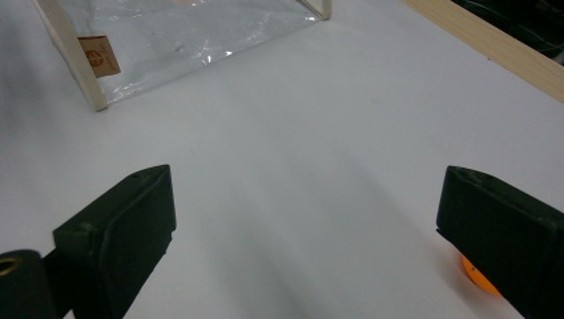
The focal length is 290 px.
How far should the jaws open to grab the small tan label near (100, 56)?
2 centimetres
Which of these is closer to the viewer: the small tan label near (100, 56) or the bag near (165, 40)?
The small tan label
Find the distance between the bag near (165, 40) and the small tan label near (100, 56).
9 centimetres
